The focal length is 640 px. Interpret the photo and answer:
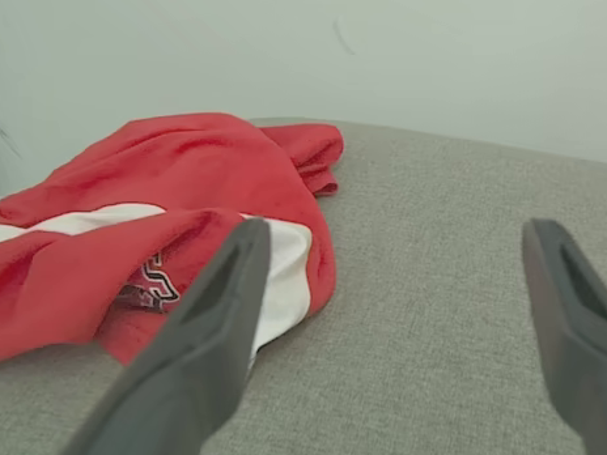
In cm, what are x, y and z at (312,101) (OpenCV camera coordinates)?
(1.1, -12.8, 64.5)

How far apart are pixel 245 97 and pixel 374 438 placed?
49.9 cm

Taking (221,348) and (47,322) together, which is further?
(47,322)

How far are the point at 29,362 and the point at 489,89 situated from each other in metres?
0.45

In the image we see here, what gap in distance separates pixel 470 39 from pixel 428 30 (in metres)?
0.04

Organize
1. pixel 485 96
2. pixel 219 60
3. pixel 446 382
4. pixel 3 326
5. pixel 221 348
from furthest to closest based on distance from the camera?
pixel 219 60
pixel 485 96
pixel 3 326
pixel 446 382
pixel 221 348

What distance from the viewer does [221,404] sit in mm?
86

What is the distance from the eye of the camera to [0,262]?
28.8 cm

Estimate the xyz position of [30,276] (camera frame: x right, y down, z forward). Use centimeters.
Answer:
(-11.0, 2.0, 27.6)

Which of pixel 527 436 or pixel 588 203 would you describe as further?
pixel 588 203

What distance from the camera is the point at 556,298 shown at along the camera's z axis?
8.2cm

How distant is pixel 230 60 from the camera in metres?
0.66

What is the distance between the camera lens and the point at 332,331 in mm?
271

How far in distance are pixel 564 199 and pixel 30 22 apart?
603 mm

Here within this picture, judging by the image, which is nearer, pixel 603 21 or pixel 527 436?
pixel 527 436

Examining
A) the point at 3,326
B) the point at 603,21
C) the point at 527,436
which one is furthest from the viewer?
the point at 603,21

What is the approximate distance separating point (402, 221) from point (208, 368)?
0.27m

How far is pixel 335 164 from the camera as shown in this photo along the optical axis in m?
0.41

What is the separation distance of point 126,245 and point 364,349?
0.10m

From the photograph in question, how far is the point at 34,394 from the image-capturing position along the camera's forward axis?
26.2 centimetres

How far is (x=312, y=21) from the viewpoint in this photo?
60.6cm

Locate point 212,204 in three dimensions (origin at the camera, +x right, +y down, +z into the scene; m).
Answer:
(-0.043, -0.012, 0.322)

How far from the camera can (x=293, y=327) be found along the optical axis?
0.897 feet
